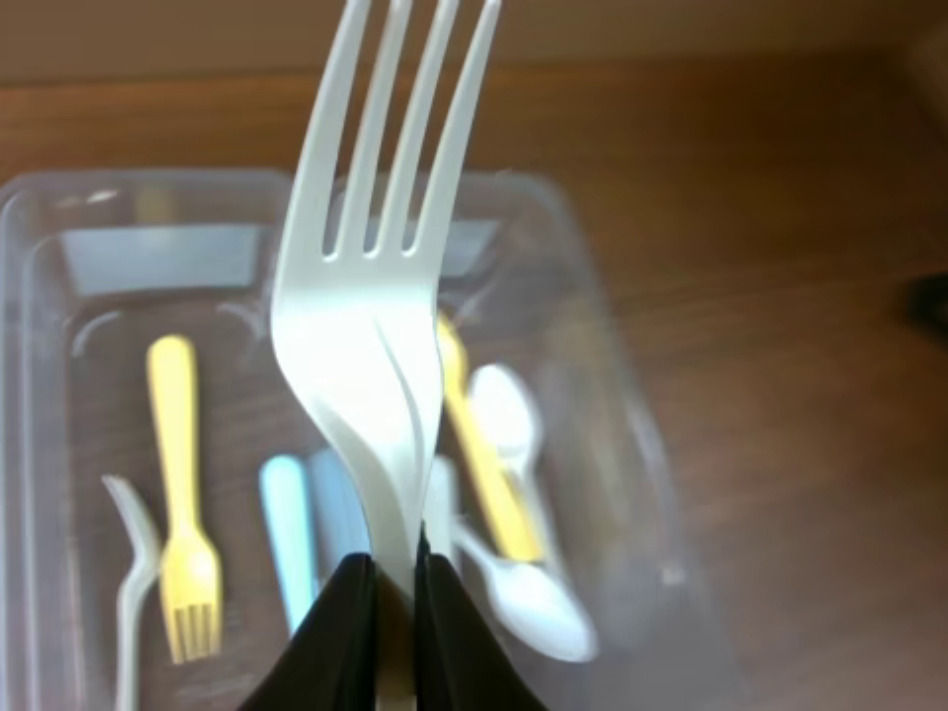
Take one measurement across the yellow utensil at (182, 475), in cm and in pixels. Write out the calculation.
Physical span ≈ 16.1 cm
Endpoints: (173, 336), (196, 659)
Apparent span = √((196 − 173)² + (659 − 336)²) = 324 px
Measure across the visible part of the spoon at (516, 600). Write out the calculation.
Physical span ≈ 3.4 cm
Endpoints: (502, 620), (540, 570)
Apparent span = √((540 − 502)² + (620 − 570)²) = 63 px
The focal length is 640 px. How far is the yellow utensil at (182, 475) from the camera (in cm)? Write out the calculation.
Depth = focal length × physical span ÷ apparent span = 640 × 16.1 ÷ 324 = 31.8 cm
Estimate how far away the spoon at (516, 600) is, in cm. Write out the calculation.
Depth = focal length × physical span ÷ apparent span = 640 × 3.4 ÷ 63 = 34.5 cm
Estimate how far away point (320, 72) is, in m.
0.47
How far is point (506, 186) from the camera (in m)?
0.34
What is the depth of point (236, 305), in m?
0.37
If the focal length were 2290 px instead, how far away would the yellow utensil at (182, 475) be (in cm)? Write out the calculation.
Depth = focal length × physical span ÷ apparent span = 2290 × 16.1 ÷ 324 = 113.8 cm
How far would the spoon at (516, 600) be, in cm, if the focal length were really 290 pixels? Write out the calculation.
Depth = focal length × physical span ÷ apparent span = 290 × 3.4 ÷ 63 = 15.7 cm
